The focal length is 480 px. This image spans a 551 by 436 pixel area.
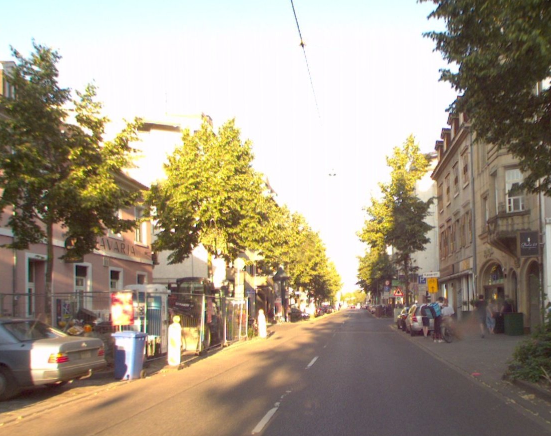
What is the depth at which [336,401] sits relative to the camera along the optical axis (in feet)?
23.8

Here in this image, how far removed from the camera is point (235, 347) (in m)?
19.7

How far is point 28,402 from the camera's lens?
27.9ft

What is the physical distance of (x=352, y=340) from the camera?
21.0 meters

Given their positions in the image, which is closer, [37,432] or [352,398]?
[37,432]

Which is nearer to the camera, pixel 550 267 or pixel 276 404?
pixel 276 404

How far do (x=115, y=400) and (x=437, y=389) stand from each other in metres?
5.64

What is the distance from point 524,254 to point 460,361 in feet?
25.8

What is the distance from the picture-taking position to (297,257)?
49.7m

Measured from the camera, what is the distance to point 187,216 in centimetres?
2318

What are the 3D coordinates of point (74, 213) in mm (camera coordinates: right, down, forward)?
(-5184, -13, 14049)

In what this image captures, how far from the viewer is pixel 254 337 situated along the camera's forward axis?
24.6 metres

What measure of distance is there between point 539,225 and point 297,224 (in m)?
34.1

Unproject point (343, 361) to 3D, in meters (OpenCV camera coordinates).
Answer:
(1.90, 3.83, 12.71)

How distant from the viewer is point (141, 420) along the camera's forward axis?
663 centimetres

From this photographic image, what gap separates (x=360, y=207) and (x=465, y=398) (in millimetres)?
27437

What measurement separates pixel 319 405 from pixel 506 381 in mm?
3904

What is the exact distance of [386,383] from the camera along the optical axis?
872 centimetres

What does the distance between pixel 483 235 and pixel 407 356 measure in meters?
14.1

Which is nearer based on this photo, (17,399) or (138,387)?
(17,399)

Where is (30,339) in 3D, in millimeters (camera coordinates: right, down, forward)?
(-4484, 2293, 9621)

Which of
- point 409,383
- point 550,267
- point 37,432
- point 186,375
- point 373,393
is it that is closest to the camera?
point 37,432

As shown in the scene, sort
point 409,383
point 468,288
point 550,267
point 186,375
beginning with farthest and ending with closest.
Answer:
point 468,288
point 550,267
point 186,375
point 409,383
